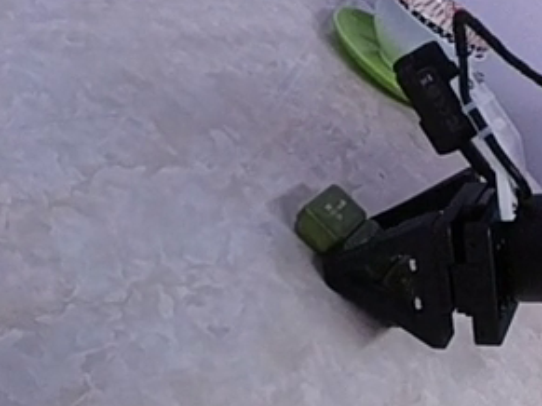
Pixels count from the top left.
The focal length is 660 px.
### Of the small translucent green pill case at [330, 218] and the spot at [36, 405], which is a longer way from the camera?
the small translucent green pill case at [330, 218]

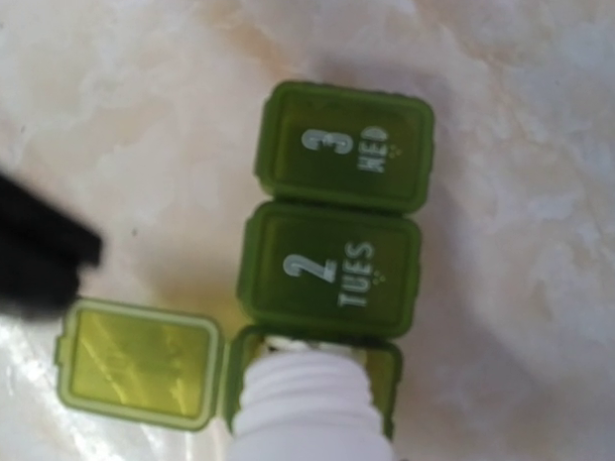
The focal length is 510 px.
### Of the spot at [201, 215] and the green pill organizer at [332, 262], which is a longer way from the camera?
the spot at [201, 215]

